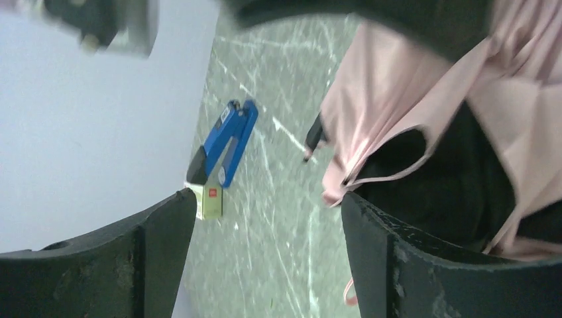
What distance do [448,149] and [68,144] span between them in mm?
583

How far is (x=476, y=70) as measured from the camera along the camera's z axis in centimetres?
12.6

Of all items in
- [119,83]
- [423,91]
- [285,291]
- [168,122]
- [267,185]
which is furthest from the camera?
[168,122]

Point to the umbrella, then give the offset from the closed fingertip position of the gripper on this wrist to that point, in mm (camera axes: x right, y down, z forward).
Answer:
[424,99], offset (75, -47, -13)

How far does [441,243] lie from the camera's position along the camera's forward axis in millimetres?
82

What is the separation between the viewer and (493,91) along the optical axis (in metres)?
0.13

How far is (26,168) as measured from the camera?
0.49 metres

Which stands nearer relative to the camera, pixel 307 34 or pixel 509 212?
pixel 509 212

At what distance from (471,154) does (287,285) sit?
24.0 centimetres

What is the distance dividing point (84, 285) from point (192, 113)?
22.01 inches

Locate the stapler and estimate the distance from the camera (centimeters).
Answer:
[226,142], 39.1 centimeters

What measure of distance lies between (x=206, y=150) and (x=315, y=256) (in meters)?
0.21

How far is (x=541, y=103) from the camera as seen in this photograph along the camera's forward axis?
0.11 metres

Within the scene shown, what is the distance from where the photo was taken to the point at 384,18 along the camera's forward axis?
0.10m

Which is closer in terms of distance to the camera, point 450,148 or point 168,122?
point 450,148

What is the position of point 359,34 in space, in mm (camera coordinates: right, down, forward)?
(40, -64, 145)

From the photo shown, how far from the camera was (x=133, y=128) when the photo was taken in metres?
0.54

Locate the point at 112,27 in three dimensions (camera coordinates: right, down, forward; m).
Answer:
(-0.064, -0.051, 0.107)

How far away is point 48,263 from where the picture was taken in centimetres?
5.4
